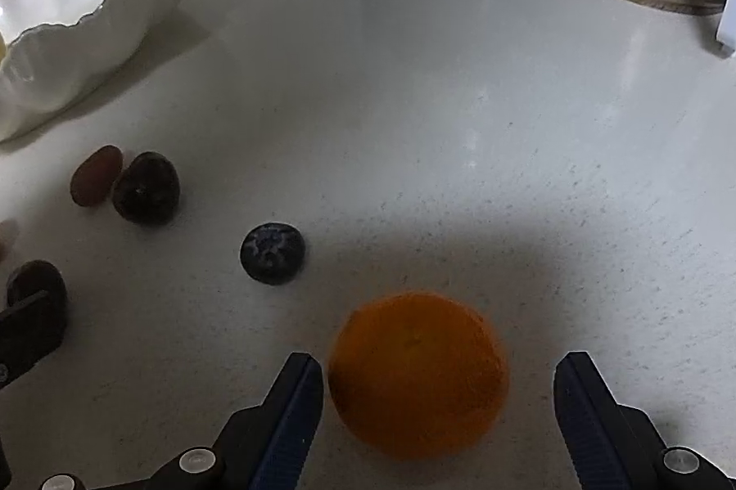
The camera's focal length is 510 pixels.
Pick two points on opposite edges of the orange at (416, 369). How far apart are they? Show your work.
Physical size: about 4.0 cm
Endpoints: (401, 293), (434, 455)
Size in the image = sqrt((434 - 401)^2 + (455 - 293)^2) = 165 px
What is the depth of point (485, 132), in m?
0.214
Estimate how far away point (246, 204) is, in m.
0.187
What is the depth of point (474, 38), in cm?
26.8
